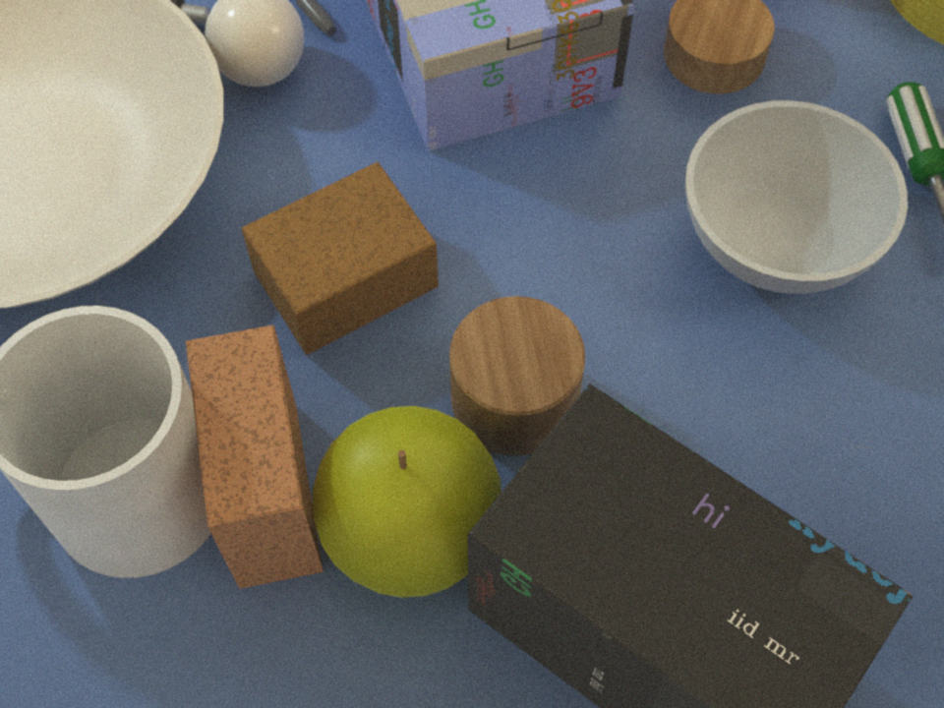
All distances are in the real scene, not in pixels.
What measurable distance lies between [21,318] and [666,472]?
0.904 feet

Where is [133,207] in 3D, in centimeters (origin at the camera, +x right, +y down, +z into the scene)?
(-14.2, -6.1, 54.4)

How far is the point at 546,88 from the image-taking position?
0.56 metres

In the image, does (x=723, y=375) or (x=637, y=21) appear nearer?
(x=723, y=375)

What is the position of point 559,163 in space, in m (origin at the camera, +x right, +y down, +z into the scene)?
(0.038, -0.082, 0.562)

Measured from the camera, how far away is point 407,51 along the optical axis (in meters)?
0.54

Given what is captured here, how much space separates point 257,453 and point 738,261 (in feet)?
0.65

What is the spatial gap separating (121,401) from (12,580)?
75 millimetres

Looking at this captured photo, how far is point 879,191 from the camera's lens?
20.67 inches

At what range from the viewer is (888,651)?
0.46 meters

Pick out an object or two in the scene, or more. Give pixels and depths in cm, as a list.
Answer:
- screwdriver (919, 137): 54.7 cm

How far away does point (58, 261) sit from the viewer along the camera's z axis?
1.745 ft

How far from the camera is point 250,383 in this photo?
43.9 cm

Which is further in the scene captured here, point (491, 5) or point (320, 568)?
point (491, 5)

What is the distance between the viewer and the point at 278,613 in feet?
1.53

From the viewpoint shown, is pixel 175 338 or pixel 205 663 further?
pixel 175 338

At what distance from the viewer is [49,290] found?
49.0 cm

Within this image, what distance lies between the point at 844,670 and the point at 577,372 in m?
0.14
